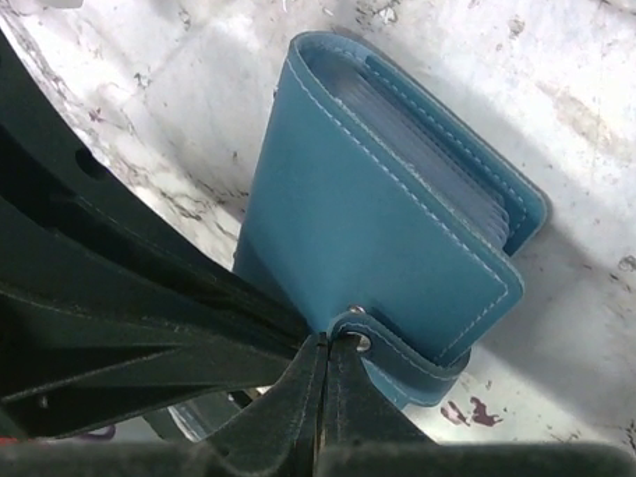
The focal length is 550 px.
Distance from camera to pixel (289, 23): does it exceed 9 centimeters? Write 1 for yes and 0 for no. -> 1
